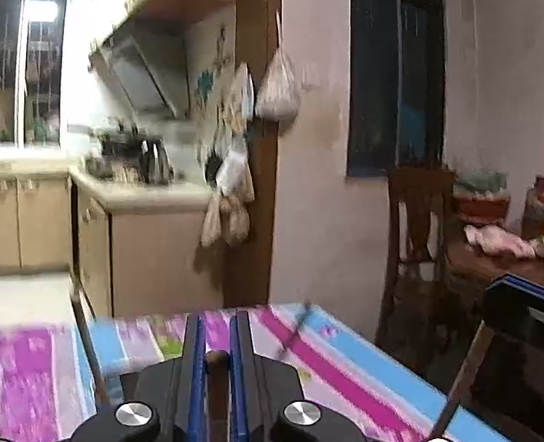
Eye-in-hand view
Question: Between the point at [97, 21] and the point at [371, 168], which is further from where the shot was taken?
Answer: That's the point at [97, 21].

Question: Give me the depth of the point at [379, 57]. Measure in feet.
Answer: Around 6.6 feet.

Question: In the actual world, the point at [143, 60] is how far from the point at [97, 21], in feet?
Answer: Best guess: 2.7 feet.

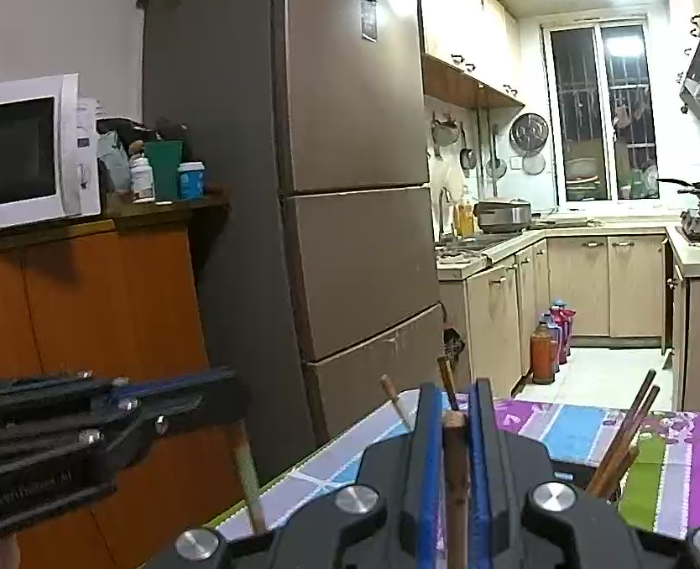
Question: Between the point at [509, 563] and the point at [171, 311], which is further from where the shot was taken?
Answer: That's the point at [171, 311].

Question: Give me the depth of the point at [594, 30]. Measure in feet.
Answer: Around 10.0 feet.

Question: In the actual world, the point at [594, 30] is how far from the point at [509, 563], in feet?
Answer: Best guess: 12.8 feet.

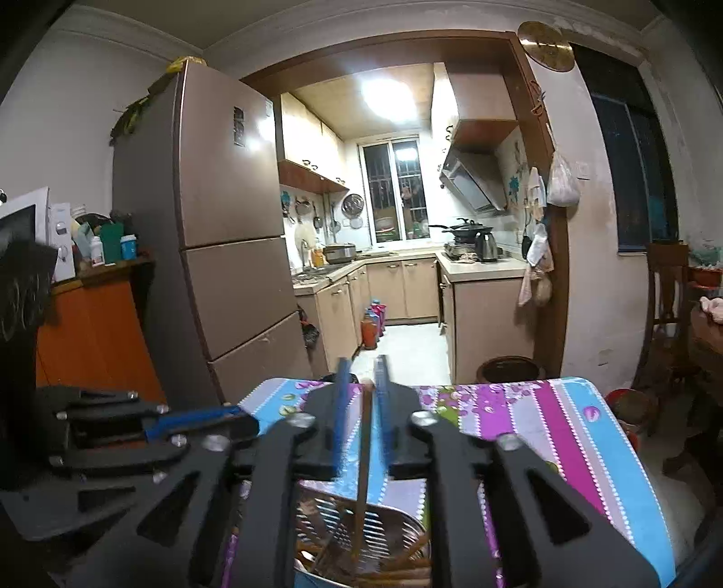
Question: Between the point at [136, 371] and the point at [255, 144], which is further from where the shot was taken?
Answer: That's the point at [255, 144].

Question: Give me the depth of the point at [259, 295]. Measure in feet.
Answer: Around 3.3 feet.

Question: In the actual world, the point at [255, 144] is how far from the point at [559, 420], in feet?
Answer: Best guess: 4.3 feet.

